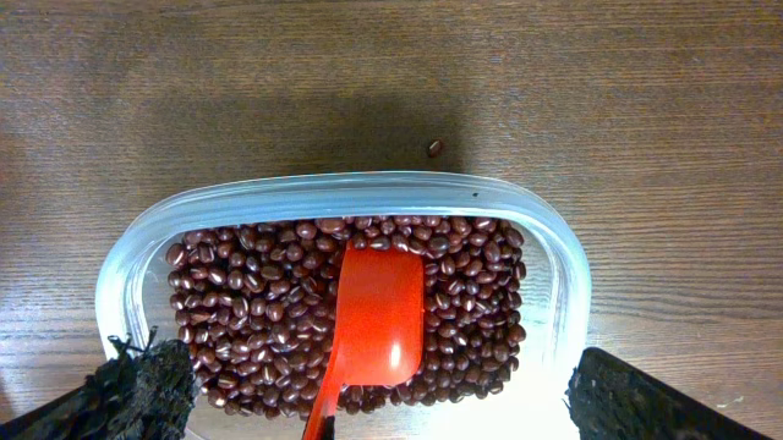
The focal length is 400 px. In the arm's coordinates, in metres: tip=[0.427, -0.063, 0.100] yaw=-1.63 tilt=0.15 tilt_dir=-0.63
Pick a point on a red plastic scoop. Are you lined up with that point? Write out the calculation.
Red plastic scoop: pixel (379, 322)
Spot straight below the gripper: (377, 279)
Gap right in the picture ≈ 0.000 m
Gap up in the picture ≈ -0.013 m
Picture right, in the arm's axes = (cos(yaw), sin(yaw)) = (cos(-1.63), sin(-1.63)) = (-0.059, -0.998)
Picture up, in the arm's axes = (-sin(yaw), cos(yaw)) = (0.998, -0.059)
Move = gap right · picture right + gap up · picture up = 0.000 · (-0.059, -0.998) + (-0.013) · (0.998, -0.059) = (-0.013, 0.001) m
New position = tip + move = (0.427, -0.063) + (-0.013, 0.001) = (0.414, -0.062) m
Distance to move = √((-0.013)² + 0.001²) = 0.013 m
Lined up (within 0.02 m)? 0.013 < 0.02, so yes
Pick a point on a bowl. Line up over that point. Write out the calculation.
Bowl: pixel (518, 413)
Spot straight below the gripper: (377, 279)
Gap right in the picture ≈ 0.090 m
Gap up in the picture ≈ -0.125 m
Picture right, in the arm's axes = (cos(yaw), sin(yaw)) = (cos(-1.63), sin(-1.63)) = (-0.059, -0.998)
Picture up, in the arm's axes = (-sin(yaw), cos(yaw)) = (0.998, -0.059)
Move = gap right · picture right + gap up · picture up = 0.090 · (-0.059, -0.998) + (-0.125) · (0.998, -0.059) = (-0.130, -0.082) m
New position = tip + move = (0.427, -0.063) + (-0.130, -0.082) = (0.297, -0.145) m
Distance to move = √((-0.130)² + (-0.082)²) = 0.154 m
Lined up before the move (within 0.02 m)? 0.154 ≥ 0.02, so no
